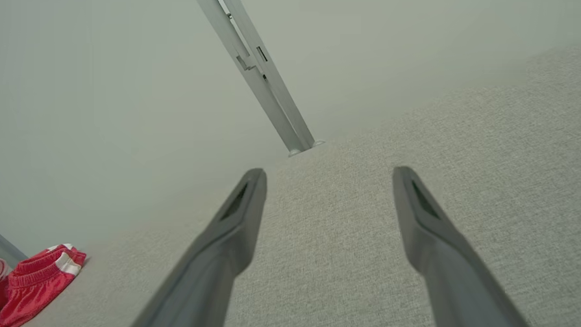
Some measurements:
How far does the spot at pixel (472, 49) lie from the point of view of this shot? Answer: 65.6 cm
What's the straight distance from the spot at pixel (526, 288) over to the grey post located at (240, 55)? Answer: 67.0 cm
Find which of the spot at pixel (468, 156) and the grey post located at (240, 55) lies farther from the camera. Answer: the grey post located at (240, 55)
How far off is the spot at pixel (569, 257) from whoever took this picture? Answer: 18.2 cm
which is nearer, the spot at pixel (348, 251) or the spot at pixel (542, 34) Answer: the spot at pixel (348, 251)
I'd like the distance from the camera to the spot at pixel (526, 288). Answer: 18.1 cm
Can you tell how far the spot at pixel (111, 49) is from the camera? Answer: 72.8 cm
